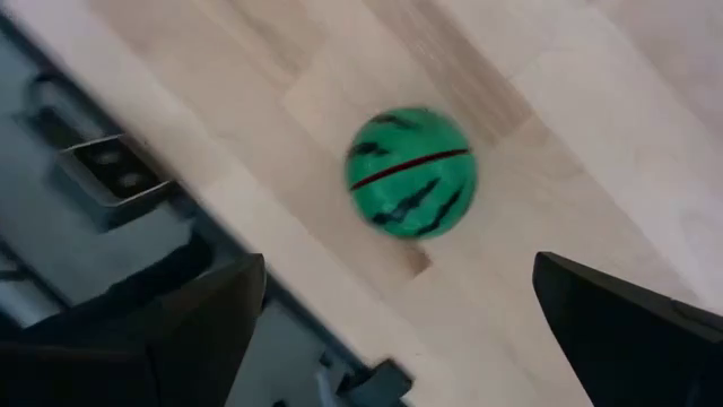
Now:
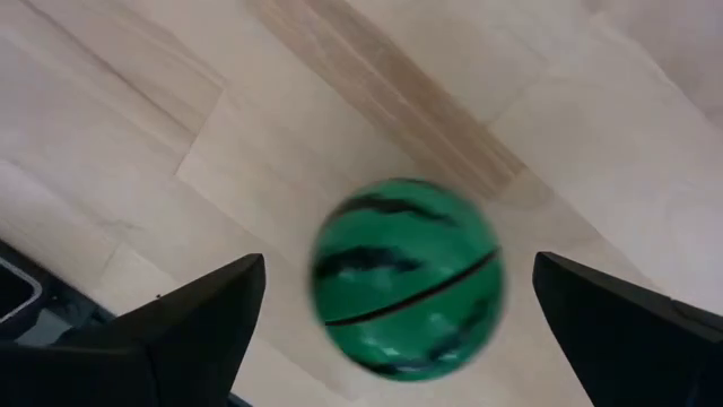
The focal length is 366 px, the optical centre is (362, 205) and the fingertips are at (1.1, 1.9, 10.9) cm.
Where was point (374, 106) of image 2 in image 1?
[428, 59]
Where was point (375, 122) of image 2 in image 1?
[428, 70]
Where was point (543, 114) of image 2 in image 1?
[550, 74]
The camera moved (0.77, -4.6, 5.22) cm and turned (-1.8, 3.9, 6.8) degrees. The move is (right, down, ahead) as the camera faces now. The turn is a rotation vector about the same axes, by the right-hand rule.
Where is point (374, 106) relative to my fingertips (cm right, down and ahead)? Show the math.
Match in image 1: (428, 59)
Lens distortion: small
Without the rotation = (428, 59) rotated by (1.8, -3.9, -6.8) degrees = (385, 41)
Parallax in y = 41 - 106 = -65 px
Pixels from centre = 41 - 205 = -164 px
Depth = (focal length × move down - pixels from centre × move ahead) / parallax = (366 × (-4.6) - (-164) × 5.22) / (-65) = (-1683.6 - (-856.08)) / (-65) = -827.52 / (-65) = 12.7 cm
Right of the camera = (x - centre x) × depth / focal length = (374 - 362) × 12.7 / 366 = 0.4 cm
Down from the camera = (y - centre y) × depth / focal length = (106 - 205) × 12.7 / 366 = -3.4 cm
Offset = (right, down, depth) - fingertips = (0.4, -3.4, 12.7) - (1.1, 1.9, 10.9) = (-0.7, -5.3, 1.8) cm
Between the fingers? no
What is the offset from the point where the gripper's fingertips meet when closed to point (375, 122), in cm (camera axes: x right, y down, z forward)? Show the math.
Match in image 1: (428, 70)
Lens distortion: small
Without the rotation = (428, 70) rotated by (1.8, -3.9, -6.8) degrees = (386, 53)
Parallax in y = 53 - 122 = -69 px
Pixels from centre = 53 - 205 = -152 px
Depth = (focal length × move down - pixels from centre × move ahead) / parallax = (366 × (-4.6) - (-152) × 5.22) / (-69) = (-1683.6 - (-793.44)) / (-69) = -890.16 / (-69) = 12.9 cm
Right of the camera = (x - centre x) × depth / focal length = (375 - 362) × 12.9 / 366 = 0.5 cm
Down from the camera = (y - centre y) × depth / focal length = (122 - 205) × 12.9 / 366 = -2.9 cm
Offset = (right, down, depth) - fingertips = (0.5, -2.9, 12.9) - (1.1, 1.9, 10.9) = (-0.6, -4.8, 2.0) cm
Between the fingers? no
